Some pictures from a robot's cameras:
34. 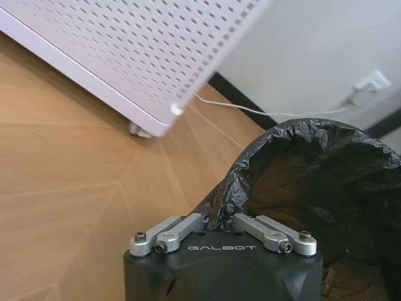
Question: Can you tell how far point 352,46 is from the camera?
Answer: 80.9 centimetres

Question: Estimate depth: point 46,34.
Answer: 43.5 centimetres

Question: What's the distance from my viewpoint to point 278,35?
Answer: 83.5 centimetres

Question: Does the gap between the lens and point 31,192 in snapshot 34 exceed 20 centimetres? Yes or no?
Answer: Yes

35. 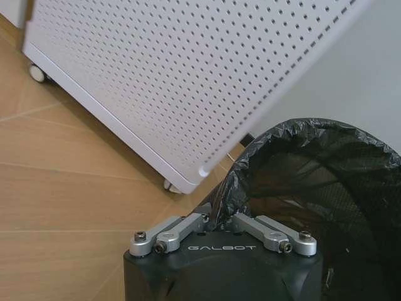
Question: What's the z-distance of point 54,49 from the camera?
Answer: 57.1 centimetres

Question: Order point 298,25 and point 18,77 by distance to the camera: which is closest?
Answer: Point 298,25

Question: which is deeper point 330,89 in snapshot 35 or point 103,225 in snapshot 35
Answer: Point 330,89 in snapshot 35

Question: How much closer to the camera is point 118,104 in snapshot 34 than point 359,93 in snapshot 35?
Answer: 32.4 centimetres

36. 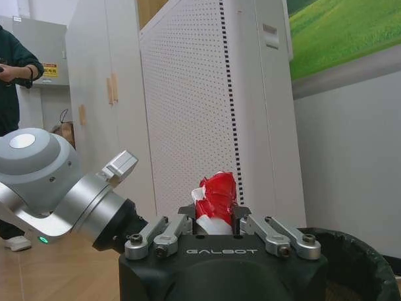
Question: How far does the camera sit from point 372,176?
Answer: 91.0 centimetres

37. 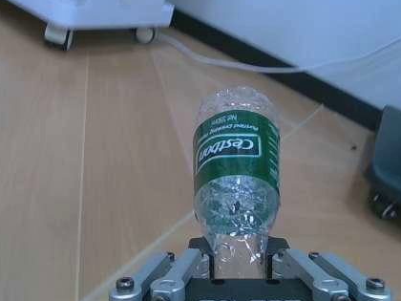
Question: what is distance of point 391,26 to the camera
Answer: 83.0 centimetres

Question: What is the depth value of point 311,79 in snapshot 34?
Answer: 90.1 centimetres

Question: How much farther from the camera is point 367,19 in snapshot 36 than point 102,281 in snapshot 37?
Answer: 57.1 centimetres

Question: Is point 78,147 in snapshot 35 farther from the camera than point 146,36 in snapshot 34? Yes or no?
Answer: Yes

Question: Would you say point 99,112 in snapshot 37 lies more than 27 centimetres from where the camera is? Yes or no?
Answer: Yes

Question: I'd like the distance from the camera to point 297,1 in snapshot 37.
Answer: 92.2 centimetres

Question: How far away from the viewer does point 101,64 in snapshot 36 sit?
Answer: 164.6 centimetres

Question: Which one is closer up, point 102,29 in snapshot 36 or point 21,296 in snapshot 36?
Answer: Point 21,296 in snapshot 36

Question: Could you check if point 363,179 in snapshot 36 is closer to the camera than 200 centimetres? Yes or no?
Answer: Yes

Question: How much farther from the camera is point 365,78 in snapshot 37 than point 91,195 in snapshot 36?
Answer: 59.9 centimetres

